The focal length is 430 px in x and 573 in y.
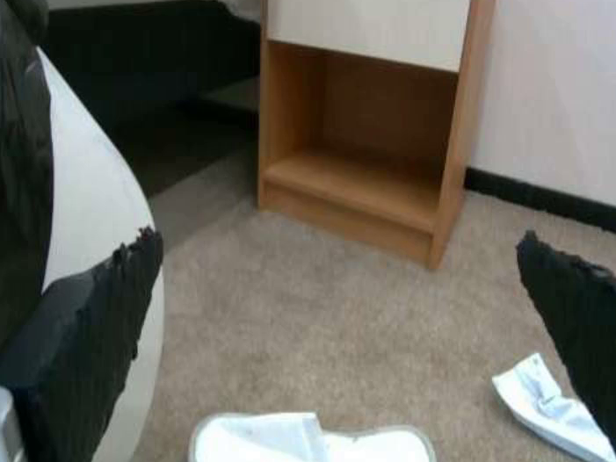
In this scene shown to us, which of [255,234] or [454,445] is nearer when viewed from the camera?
[454,445]

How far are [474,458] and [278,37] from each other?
2.065 feet

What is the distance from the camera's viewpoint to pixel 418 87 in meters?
1.031

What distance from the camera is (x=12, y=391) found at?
0.211 ft

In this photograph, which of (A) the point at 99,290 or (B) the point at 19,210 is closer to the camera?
(A) the point at 99,290

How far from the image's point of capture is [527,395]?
1.783 ft

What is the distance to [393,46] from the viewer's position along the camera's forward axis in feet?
2.389

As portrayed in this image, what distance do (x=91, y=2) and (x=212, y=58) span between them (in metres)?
0.293

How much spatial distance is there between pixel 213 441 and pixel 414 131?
799 mm

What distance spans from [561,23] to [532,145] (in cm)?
20.6

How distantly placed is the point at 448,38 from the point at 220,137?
762mm

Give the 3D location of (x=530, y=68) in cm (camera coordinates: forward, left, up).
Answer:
(98.9, -51.1, 28.1)

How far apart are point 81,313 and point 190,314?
1.960 feet

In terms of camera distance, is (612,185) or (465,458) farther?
(612,185)

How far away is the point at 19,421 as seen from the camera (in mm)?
65

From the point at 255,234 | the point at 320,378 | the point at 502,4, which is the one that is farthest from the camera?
the point at 502,4

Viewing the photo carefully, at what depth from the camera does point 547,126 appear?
100.2cm

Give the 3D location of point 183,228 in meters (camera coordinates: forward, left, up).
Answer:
(0.852, 0.250, 0.003)

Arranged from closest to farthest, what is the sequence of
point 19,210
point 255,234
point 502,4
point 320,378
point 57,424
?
point 57,424, point 19,210, point 320,378, point 255,234, point 502,4

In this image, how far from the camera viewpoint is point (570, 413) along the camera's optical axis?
0.525 m

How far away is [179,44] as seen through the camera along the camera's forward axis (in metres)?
0.778

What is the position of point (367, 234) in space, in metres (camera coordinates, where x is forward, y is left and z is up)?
(0.853, -0.119, -0.006)

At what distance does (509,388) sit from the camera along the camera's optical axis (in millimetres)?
549
